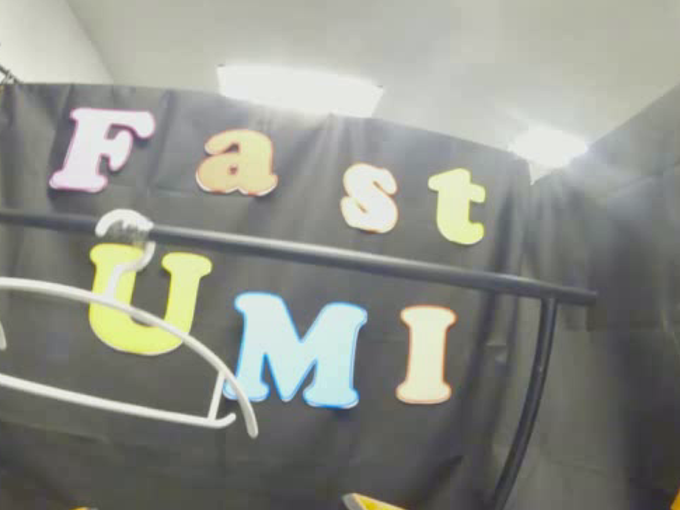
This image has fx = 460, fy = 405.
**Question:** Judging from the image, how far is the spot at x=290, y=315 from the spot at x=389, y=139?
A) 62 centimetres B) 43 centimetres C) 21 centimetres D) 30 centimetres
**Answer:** A)

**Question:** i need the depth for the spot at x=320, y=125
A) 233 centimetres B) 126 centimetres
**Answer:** B)

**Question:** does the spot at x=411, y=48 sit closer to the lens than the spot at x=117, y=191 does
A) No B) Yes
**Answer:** A)

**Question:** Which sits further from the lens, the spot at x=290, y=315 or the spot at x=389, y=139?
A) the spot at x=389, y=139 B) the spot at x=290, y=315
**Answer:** A)

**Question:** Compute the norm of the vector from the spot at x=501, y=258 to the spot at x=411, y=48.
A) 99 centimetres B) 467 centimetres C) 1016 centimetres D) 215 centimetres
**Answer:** D)

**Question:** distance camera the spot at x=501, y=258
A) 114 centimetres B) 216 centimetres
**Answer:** A)

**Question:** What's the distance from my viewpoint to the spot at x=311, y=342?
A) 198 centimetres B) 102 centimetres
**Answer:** B)

